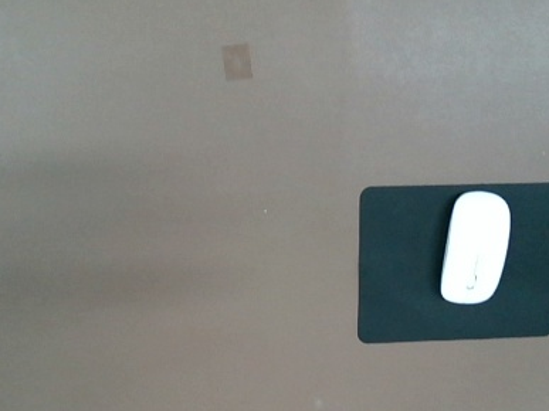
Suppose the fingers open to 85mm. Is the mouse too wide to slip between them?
no
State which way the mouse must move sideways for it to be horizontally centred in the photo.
left
